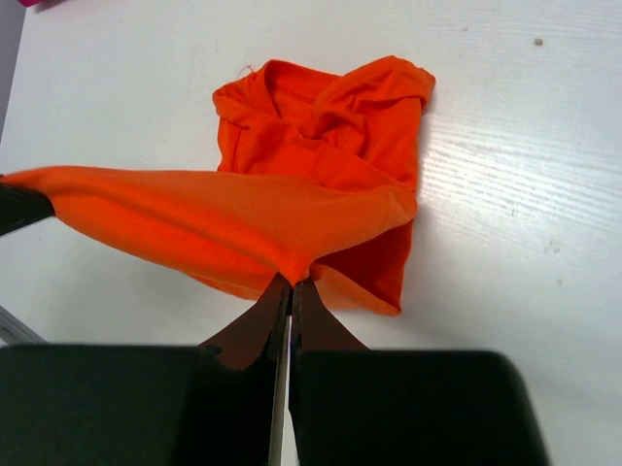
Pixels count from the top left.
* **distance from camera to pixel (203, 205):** 0.171 m
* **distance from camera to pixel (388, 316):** 0.319 m
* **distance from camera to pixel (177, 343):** 0.434 m
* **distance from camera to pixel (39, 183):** 0.213 m
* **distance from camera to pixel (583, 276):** 0.268 m
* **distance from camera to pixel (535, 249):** 0.282 m
